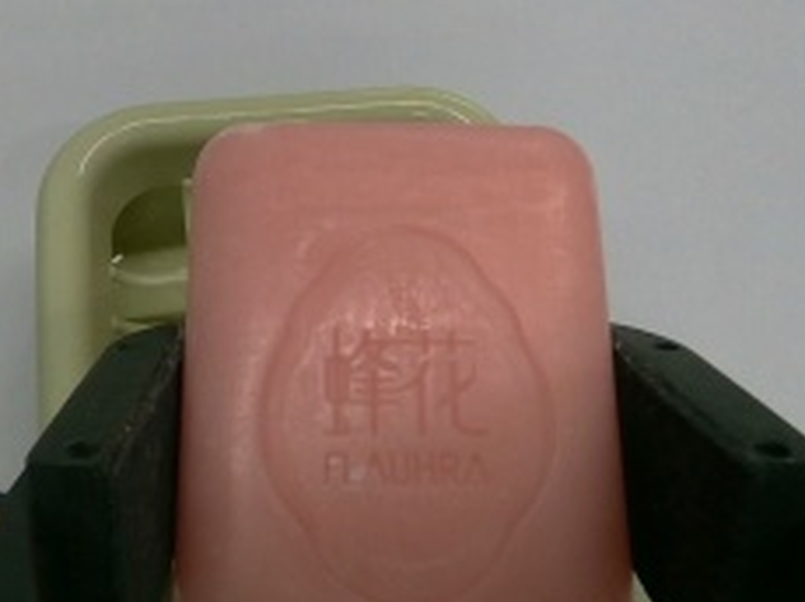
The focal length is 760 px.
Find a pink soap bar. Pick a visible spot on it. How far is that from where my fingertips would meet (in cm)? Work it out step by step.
Where the fingertips would meet: pixel (373, 386), depth ≈ 11.4 cm
Pink soap bar: pixel (404, 596), depth ≈ 7.5 cm
Forward = object depth - fingertip depth = 7.5 - 11.4 = -3.9 cm
Right of the fingertips ≈ 0.0 cm
Down from the fingertips ≈ 1.8 cm
Straight-line distance = sqrt(forward^2 + right^2 + down^2) = sqrt((-3.9)^2 + 0.0^2 + 1.8^2) = 4.3 cm
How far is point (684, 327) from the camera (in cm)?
16.0
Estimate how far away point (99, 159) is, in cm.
12.7
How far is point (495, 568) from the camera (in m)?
0.076
